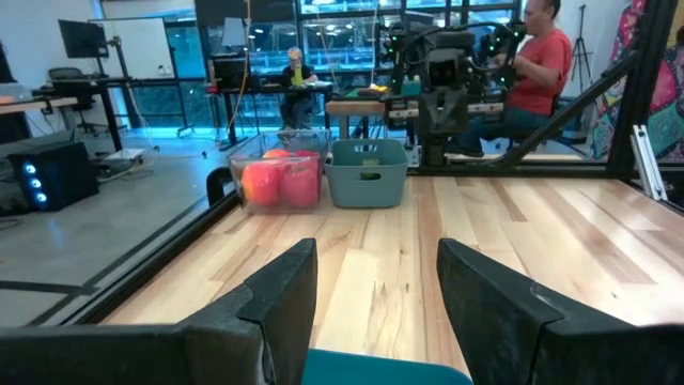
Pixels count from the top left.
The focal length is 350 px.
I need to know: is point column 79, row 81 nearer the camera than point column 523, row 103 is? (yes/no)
no

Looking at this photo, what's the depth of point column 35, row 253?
7.2 feet

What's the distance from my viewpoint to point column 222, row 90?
12.4 feet

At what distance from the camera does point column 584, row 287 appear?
1.2 feet

